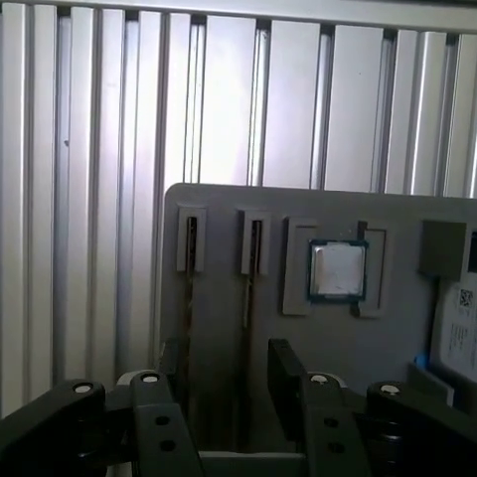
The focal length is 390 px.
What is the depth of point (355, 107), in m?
0.24
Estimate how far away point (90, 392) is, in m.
0.10
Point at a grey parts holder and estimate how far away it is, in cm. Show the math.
Location: (239, 295)
Opposite edges: (161, 314), (428, 327)
Span in pixels = √((428 − 161)² + (327 − 314)²) = 267 px
Real span ≈ 16.9 cm
Distance = focal length × real span / span in pixels = 390 × 16.9 / 267 = 24.7 cm
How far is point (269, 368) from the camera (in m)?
0.15
